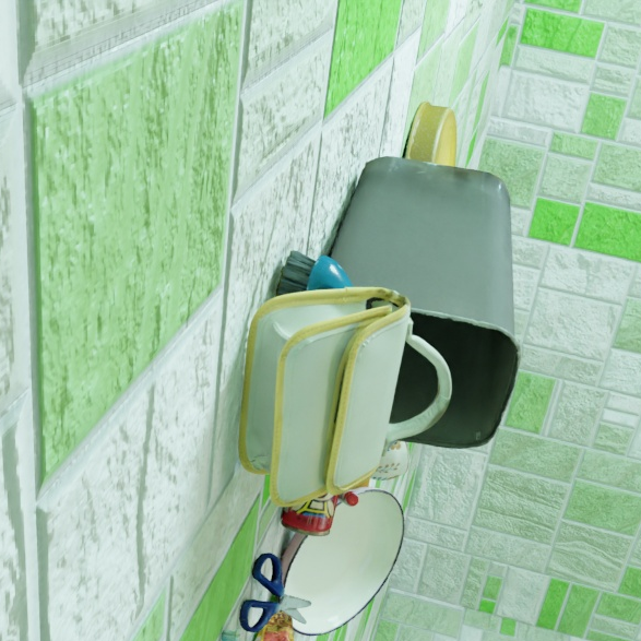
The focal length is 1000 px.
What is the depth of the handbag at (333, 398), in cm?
76.6
